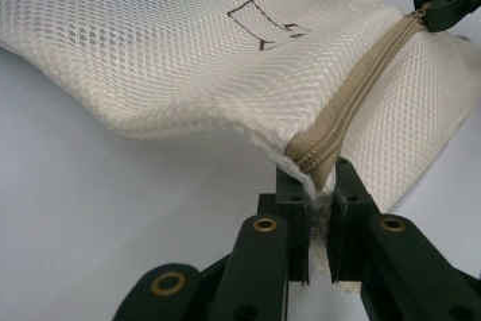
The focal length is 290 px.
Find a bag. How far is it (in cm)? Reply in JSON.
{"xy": [326, 77], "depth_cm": 10.3}
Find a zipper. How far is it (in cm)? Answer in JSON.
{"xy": [314, 146], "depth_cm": 8.7}
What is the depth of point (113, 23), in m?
0.145
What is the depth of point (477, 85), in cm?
23.2
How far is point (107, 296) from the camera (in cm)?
11.2
